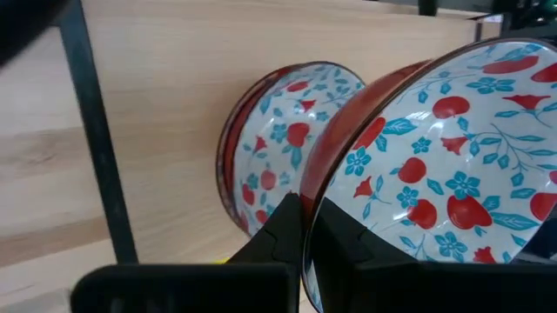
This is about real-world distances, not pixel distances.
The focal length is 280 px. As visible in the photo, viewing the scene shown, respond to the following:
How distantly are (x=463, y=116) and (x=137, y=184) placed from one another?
19.1 centimetres

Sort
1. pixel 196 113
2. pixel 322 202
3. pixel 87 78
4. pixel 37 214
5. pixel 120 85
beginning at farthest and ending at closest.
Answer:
pixel 37 214
pixel 196 113
pixel 120 85
pixel 87 78
pixel 322 202

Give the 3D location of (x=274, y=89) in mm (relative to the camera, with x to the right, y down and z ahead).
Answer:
(-4, -44, 181)

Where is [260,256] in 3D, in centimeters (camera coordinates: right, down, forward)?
(-0.4, 2.1, 6.1)

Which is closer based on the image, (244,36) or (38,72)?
(244,36)

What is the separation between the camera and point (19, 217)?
0.274m

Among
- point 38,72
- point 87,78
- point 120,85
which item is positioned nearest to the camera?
point 87,78

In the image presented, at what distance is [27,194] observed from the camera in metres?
0.273

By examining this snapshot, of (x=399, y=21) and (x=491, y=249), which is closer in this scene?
(x=491, y=249)

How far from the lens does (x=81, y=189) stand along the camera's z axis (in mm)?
294

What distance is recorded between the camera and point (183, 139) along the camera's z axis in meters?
0.189

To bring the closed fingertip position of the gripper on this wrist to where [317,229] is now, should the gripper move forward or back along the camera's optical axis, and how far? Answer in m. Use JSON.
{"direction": "back", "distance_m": 0.025}

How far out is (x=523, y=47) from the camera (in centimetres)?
9.9

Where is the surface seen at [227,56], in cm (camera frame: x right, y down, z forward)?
(-3.5, -6.9, 18.9)

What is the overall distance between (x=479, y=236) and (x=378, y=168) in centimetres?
7.0

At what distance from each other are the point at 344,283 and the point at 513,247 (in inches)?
5.13

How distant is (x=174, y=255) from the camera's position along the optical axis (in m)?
0.207

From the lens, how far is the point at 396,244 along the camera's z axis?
0.148 metres

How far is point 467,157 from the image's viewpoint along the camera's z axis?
5.83 inches

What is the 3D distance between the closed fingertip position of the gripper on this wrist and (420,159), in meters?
0.077

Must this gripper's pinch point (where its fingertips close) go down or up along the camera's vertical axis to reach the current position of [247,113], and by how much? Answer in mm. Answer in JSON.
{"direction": "up", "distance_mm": 49}

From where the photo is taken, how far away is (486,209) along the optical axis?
150mm

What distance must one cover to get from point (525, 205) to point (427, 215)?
0.152 feet

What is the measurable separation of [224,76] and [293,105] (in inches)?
2.13

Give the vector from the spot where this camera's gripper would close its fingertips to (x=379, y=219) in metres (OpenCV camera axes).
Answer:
(0.042, 0.013, 0.038)

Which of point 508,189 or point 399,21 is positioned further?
point 399,21

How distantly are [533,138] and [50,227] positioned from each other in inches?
15.69
